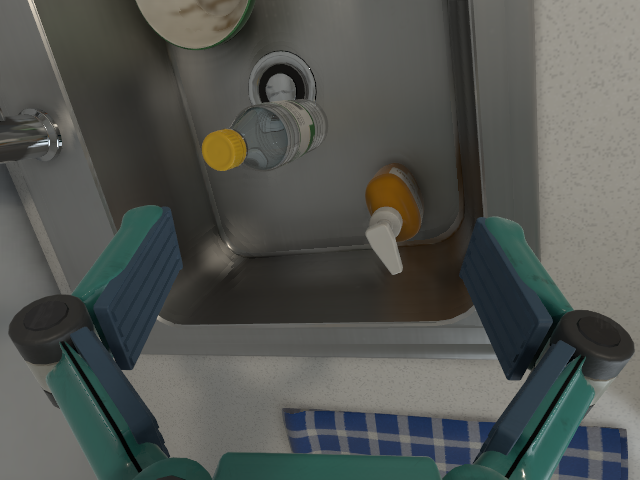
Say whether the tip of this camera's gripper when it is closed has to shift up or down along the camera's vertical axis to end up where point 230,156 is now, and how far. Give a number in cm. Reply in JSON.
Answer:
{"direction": "up", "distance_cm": 6.6}

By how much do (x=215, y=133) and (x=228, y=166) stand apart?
0.027 metres

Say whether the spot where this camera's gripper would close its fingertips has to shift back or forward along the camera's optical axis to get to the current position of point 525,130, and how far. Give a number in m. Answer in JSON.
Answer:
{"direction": "forward", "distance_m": 0.155}

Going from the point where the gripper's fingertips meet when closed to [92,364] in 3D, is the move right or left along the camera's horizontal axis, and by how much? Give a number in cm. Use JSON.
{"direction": "left", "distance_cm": 4.6}

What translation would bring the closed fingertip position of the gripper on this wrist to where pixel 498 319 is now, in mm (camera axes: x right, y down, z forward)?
(48, 22, -24)

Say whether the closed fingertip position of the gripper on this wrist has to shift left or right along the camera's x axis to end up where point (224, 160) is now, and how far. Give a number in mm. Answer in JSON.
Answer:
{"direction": "left", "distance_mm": 77}

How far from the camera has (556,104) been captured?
0.932ft

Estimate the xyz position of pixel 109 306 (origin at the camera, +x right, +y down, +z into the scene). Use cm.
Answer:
(-4.8, 1.5, 9.4)

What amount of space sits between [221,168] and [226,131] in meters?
0.029

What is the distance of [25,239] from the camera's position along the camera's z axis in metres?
0.470

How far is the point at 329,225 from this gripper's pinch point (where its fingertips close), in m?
0.417

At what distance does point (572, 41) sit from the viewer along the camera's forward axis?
10.60 inches

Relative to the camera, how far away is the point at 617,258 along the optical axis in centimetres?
30.7

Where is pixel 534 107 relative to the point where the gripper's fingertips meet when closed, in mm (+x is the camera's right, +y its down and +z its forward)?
(150, -93, 150)

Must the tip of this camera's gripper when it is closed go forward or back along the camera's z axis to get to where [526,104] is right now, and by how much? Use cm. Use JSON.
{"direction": "forward", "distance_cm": 15.0}

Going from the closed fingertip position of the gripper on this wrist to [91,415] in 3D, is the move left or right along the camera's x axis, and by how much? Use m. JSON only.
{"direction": "left", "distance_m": 0.045}

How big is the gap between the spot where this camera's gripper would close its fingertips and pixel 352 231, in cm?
41.3

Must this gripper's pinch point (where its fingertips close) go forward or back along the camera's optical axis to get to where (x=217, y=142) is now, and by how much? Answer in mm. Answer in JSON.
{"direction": "forward", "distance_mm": 182}

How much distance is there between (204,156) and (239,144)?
30mm

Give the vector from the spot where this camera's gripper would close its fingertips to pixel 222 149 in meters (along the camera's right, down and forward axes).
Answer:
(-0.078, -0.071, 0.183)
